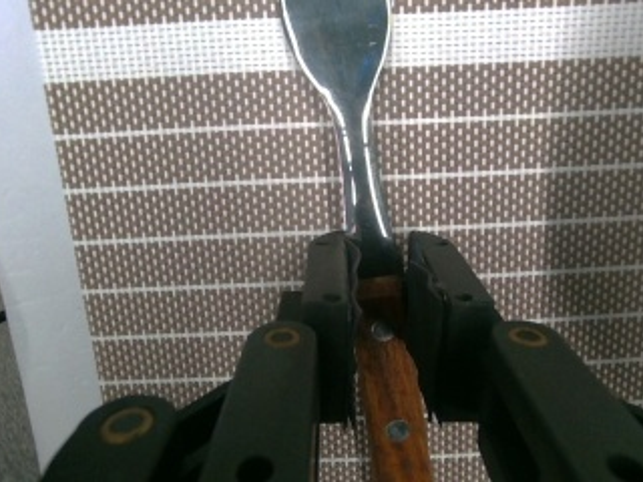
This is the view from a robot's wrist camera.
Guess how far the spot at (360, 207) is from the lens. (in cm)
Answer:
I'd estimate 9.8 centimeters.
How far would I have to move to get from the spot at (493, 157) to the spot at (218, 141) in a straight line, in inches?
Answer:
Best guess: 2.6 inches.
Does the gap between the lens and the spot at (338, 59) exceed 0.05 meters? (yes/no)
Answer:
yes
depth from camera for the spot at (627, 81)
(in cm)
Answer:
The camera is 9.8 centimeters from the spot at (627, 81).
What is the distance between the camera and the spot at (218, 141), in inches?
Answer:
4.1 inches.
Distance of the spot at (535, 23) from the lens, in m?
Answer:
That's 0.096 meters.
